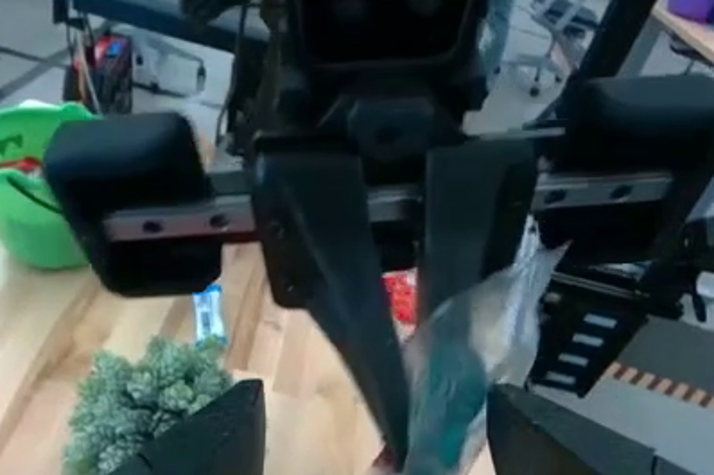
Query: Which way should I jog the tool to line it up with the held candy at (456, 380), left or right? Tell me briefly.
Result: Going by the photo, right.
Query: How far ahead, along the approach direction, is the held candy at (456, 380) from the gripper fingers? Tell me briefly.
Result: Still 1.2 centimetres.
